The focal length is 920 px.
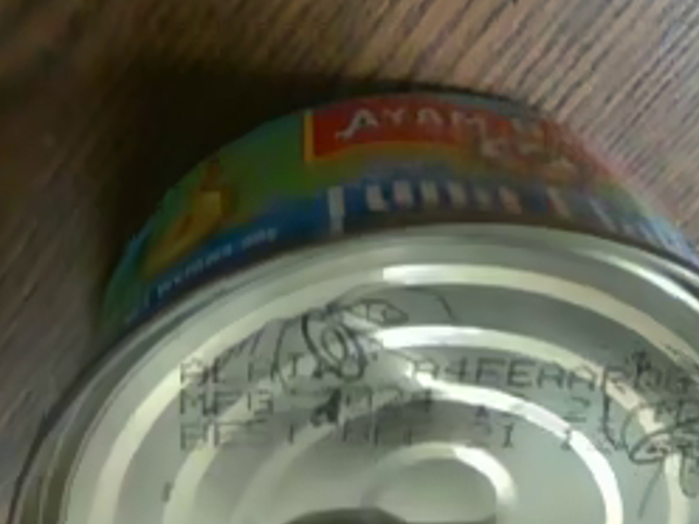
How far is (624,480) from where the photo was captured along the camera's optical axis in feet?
0.283

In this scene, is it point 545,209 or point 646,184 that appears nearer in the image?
point 545,209

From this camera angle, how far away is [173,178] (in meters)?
0.101

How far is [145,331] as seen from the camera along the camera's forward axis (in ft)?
0.236

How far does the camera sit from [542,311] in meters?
0.076

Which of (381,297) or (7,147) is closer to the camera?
(381,297)

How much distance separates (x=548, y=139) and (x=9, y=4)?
5.5 centimetres

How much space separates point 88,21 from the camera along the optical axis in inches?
3.60

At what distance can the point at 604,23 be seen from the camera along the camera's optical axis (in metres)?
0.094

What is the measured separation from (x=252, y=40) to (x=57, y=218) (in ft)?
0.099

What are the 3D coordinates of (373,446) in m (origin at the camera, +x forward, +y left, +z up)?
(0.083, -0.002, -0.016)

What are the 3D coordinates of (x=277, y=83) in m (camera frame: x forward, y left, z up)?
(0.096, 0.008, 0.019)

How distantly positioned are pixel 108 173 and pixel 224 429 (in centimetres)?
3.5

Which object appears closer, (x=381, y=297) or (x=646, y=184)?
(x=381, y=297)

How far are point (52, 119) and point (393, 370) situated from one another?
4.6cm

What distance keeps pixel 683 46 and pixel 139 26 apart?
2.28 inches

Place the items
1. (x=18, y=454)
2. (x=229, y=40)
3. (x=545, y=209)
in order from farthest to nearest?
(x=18, y=454)
(x=229, y=40)
(x=545, y=209)

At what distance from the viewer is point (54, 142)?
0.322ft

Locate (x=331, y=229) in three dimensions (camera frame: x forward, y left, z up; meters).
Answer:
(0.071, 0.001, 0.003)

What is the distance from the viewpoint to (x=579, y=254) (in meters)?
0.073

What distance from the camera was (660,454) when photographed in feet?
0.278

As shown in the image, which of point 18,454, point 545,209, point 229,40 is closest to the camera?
point 545,209

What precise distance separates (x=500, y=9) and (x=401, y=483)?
4.8cm
